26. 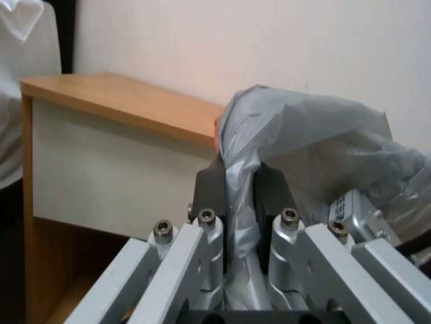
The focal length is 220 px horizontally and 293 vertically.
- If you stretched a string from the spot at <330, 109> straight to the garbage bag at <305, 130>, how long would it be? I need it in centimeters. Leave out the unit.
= 1.7
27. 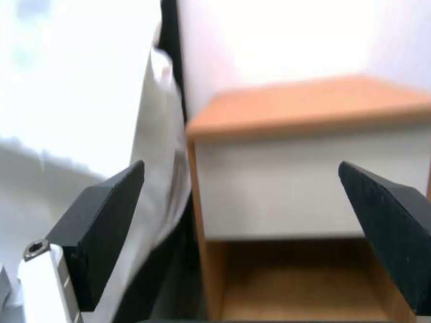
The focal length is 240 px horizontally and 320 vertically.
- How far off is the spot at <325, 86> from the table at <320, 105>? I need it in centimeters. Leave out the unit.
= 18.6
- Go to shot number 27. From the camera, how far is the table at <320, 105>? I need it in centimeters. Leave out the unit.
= 37.5
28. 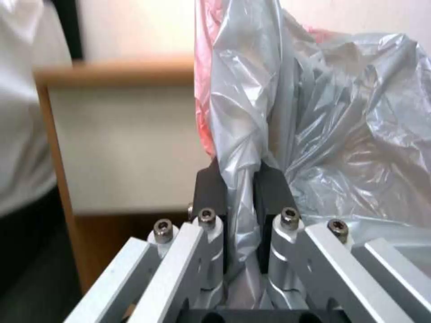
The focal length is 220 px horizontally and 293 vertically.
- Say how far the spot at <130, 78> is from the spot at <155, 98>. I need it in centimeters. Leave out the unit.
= 3.6
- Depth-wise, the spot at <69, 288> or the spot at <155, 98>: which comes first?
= spot at <155, 98>
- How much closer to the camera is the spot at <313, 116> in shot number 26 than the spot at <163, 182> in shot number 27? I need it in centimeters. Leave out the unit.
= 15.2
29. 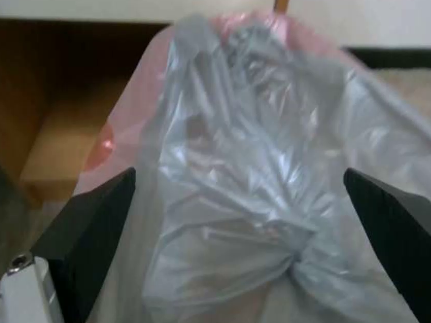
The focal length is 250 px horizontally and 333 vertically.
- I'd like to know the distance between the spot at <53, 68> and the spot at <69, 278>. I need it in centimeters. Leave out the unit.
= 53.7
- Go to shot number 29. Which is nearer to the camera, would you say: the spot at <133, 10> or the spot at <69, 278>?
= spot at <69, 278>
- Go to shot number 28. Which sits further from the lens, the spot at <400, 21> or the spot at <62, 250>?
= spot at <400, 21>
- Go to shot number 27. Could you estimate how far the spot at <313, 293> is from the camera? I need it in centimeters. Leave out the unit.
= 58.5
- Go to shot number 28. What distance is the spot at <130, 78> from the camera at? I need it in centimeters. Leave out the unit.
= 26.7
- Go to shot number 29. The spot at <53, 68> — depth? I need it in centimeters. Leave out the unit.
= 50.2
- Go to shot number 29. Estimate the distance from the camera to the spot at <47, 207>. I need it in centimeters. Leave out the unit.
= 46.1
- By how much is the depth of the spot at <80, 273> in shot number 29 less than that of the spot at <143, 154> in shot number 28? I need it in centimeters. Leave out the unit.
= 23.2
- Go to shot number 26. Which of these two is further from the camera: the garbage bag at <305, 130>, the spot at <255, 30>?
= spot at <255, 30>
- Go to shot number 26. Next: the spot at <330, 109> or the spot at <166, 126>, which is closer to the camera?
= spot at <330, 109>
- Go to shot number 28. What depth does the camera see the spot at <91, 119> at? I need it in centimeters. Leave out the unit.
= 29.4
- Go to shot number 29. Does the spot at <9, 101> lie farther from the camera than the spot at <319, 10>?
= No.
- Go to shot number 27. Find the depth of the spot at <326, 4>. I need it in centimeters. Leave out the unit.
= 59.8
